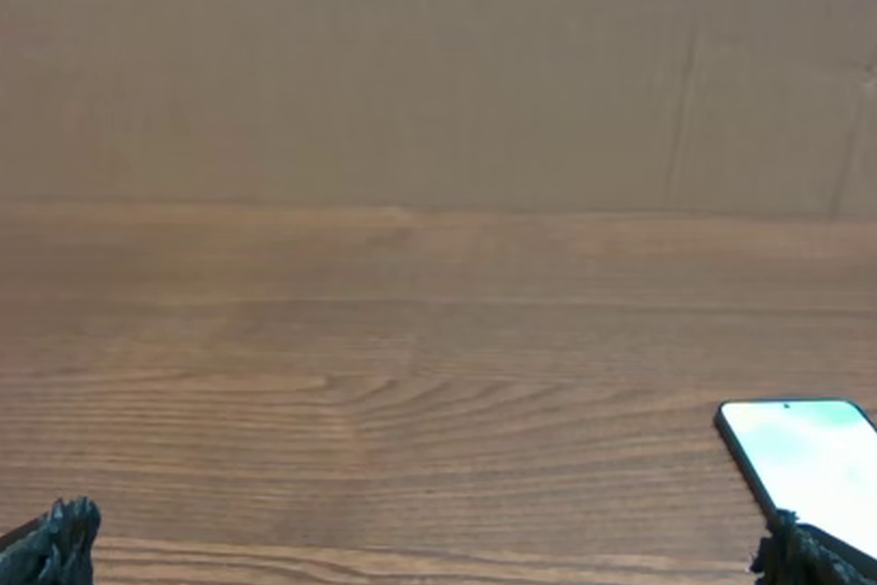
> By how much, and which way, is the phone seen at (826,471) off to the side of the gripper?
For the fingers to line up with the phone seen at (826,471), the hand should shift 18.3 cm to the right.
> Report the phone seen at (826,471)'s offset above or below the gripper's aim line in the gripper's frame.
The gripper's vertical error to the phone seen at (826,471), expressed in its own frame, is 14.3 cm down.
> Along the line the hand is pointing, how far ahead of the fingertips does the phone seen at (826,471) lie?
Only counting the approach direction, the phone seen at (826,471) is forward of the fingertip plane by 18.9 cm.
